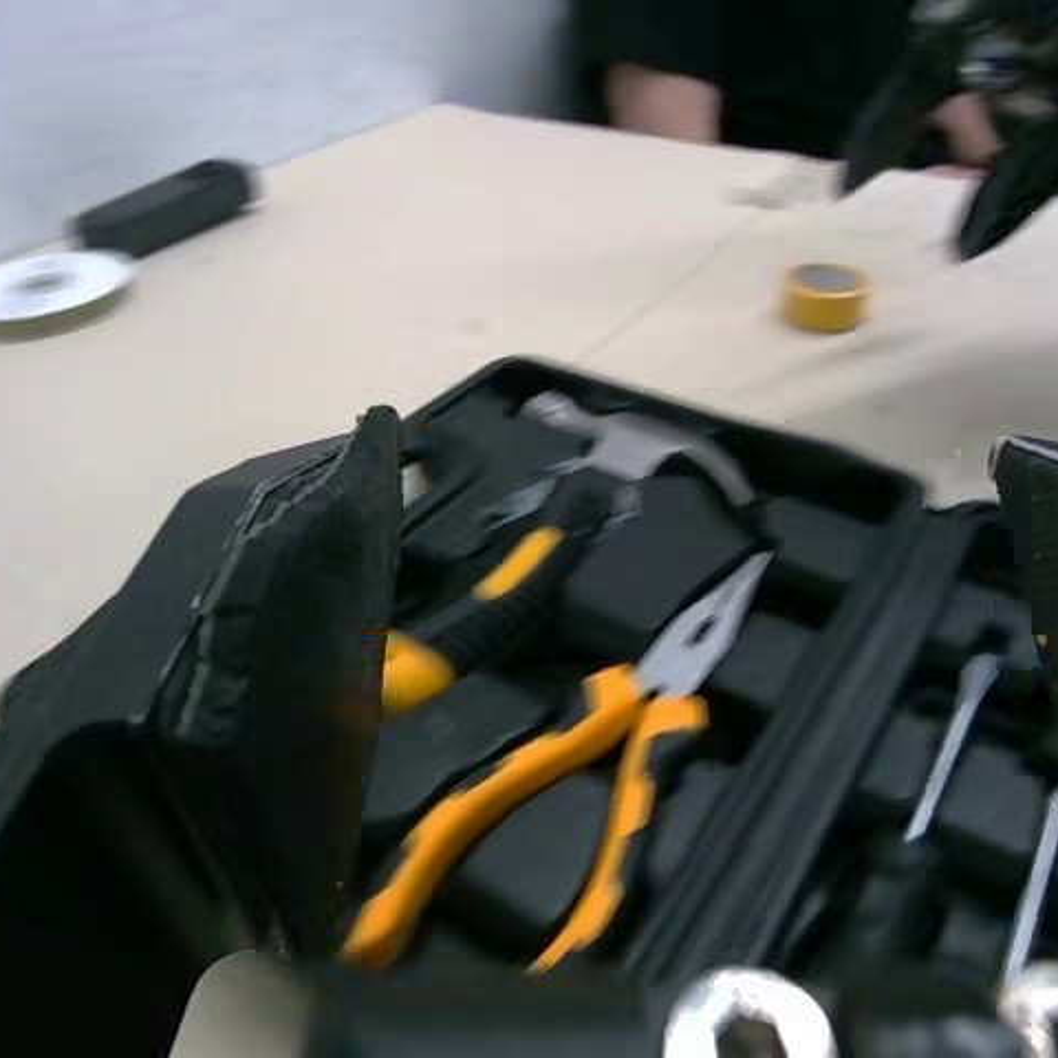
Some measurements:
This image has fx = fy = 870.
1. need width of the tape roll at column 823, row 296
46 mm
